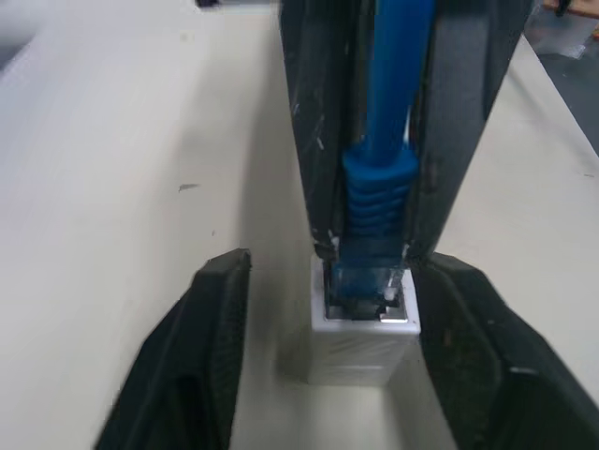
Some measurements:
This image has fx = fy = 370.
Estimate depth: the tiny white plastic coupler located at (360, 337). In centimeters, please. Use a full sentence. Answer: The camera sees the tiny white plastic coupler located at (360, 337) at a depth of 8.2cm.
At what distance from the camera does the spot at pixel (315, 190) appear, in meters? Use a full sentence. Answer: From the viewpoint of this photo, the spot at pixel (315, 190) is 0.063m away.
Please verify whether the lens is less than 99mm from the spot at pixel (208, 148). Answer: no
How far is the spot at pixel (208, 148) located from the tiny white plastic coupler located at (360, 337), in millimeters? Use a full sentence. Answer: Measured point to point, the spot at pixel (208, 148) and the tiny white plastic coupler located at (360, 337) are 103mm apart.
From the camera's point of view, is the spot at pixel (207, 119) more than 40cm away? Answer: no
